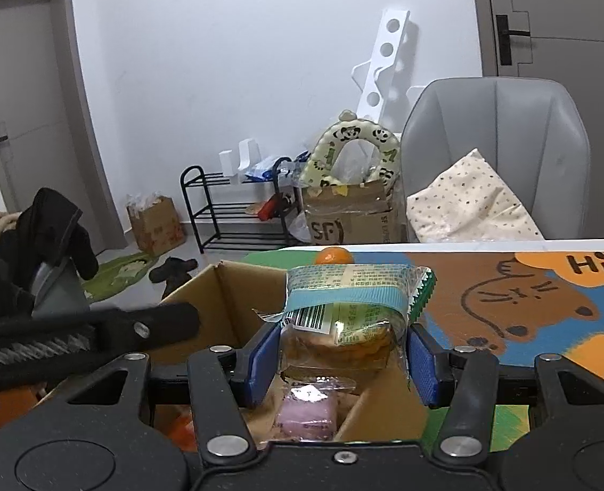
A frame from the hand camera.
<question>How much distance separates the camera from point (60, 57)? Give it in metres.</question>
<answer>Roughly 2.118 metres.</answer>
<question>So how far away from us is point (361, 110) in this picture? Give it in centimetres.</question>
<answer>Roughly 169.9 centimetres.</answer>
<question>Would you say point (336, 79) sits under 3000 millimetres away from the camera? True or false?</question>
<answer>True.</answer>
